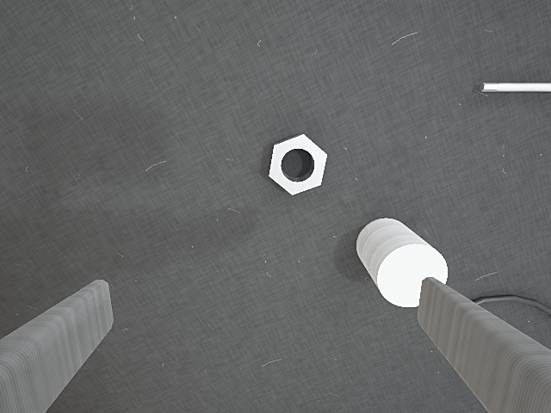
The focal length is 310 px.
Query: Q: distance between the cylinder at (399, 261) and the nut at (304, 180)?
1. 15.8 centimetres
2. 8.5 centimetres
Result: 2
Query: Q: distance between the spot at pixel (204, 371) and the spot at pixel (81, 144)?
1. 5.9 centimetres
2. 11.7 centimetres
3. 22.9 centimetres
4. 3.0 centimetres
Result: 3
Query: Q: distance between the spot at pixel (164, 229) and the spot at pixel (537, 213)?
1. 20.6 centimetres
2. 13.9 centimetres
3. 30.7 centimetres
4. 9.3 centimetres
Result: 3
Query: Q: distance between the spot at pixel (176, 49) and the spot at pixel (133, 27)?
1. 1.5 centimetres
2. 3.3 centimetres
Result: 2
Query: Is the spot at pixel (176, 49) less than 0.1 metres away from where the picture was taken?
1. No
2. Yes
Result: 1
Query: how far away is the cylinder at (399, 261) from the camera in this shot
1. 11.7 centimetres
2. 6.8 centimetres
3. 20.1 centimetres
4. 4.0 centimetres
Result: 3
